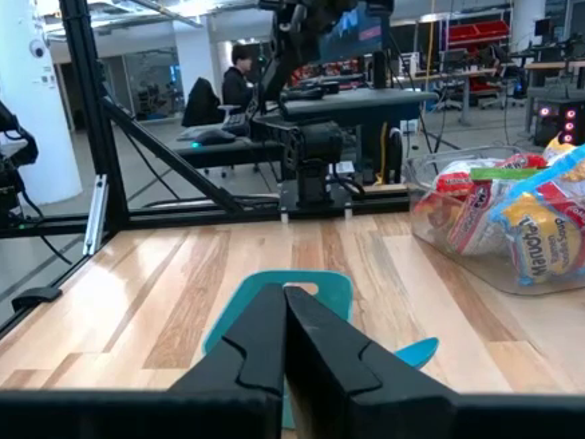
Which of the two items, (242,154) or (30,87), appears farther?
(30,87)

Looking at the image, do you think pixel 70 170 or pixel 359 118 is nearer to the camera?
pixel 359 118

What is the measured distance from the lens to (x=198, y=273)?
0.580 metres

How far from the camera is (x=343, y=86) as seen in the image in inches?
60.84

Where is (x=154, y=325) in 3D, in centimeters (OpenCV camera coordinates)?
(-15.1, 11.6, 45.9)

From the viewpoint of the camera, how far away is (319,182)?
753 mm

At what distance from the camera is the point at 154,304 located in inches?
19.89

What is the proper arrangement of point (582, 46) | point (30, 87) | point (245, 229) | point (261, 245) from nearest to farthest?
point (261, 245), point (245, 229), point (30, 87), point (582, 46)

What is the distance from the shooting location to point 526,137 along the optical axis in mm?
5100

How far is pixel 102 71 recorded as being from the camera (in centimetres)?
71.0

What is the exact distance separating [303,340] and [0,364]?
1.494ft

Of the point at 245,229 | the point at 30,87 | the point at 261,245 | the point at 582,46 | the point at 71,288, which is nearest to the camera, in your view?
the point at 71,288

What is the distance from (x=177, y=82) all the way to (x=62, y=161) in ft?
5.793

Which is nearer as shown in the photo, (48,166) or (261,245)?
(261,245)

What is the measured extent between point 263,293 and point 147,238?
0.671 m

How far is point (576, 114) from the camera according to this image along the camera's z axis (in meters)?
4.989

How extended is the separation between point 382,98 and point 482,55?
441.7 centimetres

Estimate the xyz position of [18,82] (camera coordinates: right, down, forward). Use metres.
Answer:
(-2.183, -1.097, 3.261)

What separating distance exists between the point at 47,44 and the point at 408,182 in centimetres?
366.5

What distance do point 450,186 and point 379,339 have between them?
234 millimetres

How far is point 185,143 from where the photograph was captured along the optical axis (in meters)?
1.283

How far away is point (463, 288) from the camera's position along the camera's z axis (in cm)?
50.0

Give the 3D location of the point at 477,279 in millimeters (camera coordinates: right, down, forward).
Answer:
(207, 68, 518)
